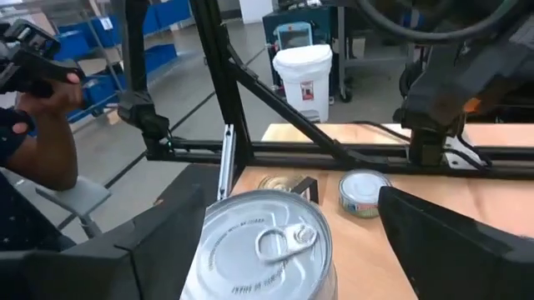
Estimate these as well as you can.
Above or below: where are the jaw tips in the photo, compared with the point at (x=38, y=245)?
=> Above.
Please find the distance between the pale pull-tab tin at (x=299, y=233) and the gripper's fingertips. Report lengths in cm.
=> About 4.0 cm.
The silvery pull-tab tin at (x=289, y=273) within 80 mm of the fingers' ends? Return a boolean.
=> True
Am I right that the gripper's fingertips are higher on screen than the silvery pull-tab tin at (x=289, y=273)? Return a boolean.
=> True.
